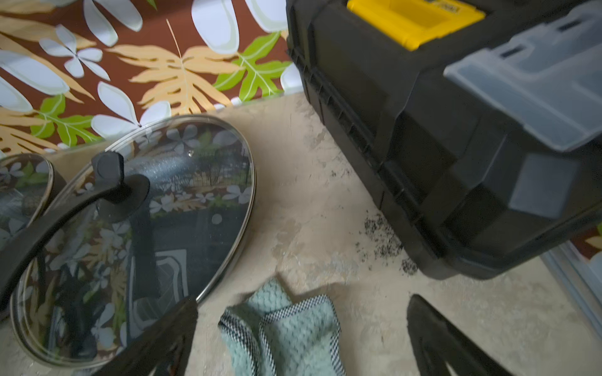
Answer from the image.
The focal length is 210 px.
Query: lateral delta fingertips to the cloth at [281, 337]
Tell me briefly.
Result: Roughly 2.2cm left.
Query: How far is the pot lid at [120, 265] in front of your fingers, counting only the direction they point? Tell me briefly.
Result: Roughly 11.0cm.
Query: From the hand camera, give the cloth at [281, 337]'s vertical offset from the gripper centerline. Tell me briefly.
Result: Just 15.8cm down.
Query: Distance the end effector must still advance to come level with the cloth at [281, 337]? Tell me briefly.
Result: 7.9cm in the pointing direction.
